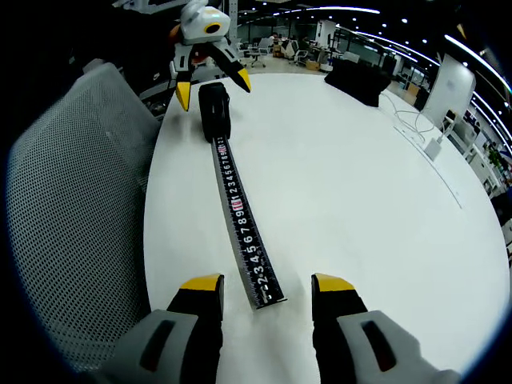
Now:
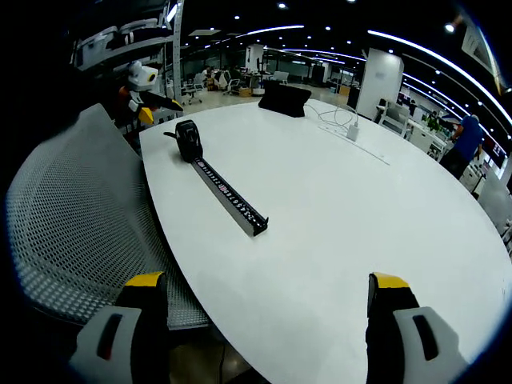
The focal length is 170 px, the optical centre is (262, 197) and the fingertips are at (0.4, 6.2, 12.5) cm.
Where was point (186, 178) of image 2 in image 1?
[200, 162]
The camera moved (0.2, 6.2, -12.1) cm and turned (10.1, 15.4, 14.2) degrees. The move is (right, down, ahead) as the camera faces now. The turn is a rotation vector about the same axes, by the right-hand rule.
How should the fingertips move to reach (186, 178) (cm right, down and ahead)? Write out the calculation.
Match in image 1: (200, 162)
Lens distortion: small
Without the rotation = (200, 162) rotated by (-10.1, -15.4, -14.2) degrees = (139, 214)
Parallax in x = 139 − 186 = -47 px
Pixels from centre = 139 − 262 = -123 px
Depth = (focal length × move right − pixels from centre × move ahead) / parallax = (170 × 0.2 − (-123) × (-12.1)) / (-47) = (34 − 1488.3) / (-47) = -1454.3 / (-47) = 30.9 cm
Right of the camera ≈ -14.8 cm
Down from the camera ≈ -3.8 cm
From the fingertips = (right, down, depth) − fingertips = (-14.8, -3.8, 30.9) − (0.4, 6.2, 12.5) = (-15.2, -10.0, 18.4) cm
Between the fingers? no
